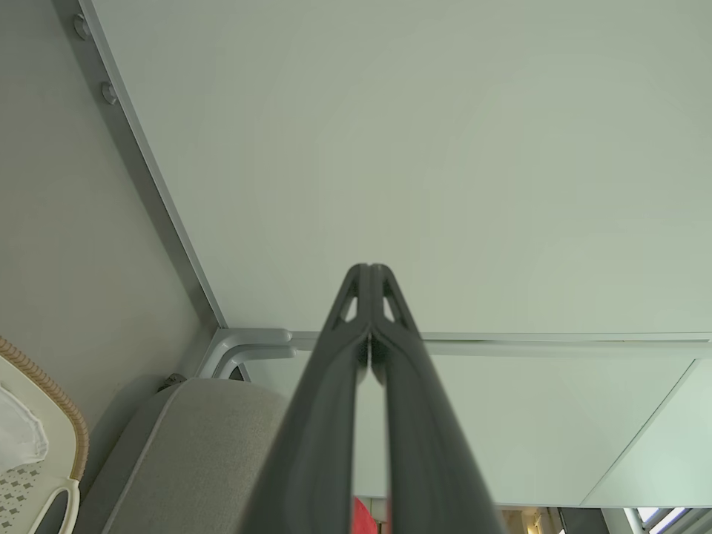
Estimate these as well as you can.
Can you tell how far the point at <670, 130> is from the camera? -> 0.500 meters
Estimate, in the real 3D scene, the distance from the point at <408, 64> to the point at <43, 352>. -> 0.658 meters
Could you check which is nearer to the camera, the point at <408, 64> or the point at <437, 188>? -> the point at <408, 64>
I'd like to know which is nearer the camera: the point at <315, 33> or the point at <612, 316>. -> the point at <315, 33>
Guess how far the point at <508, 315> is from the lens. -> 0.792 meters
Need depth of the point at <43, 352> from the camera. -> 0.510 meters
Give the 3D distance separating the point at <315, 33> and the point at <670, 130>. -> 0.526 meters
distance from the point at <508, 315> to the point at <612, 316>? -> 0.211 meters
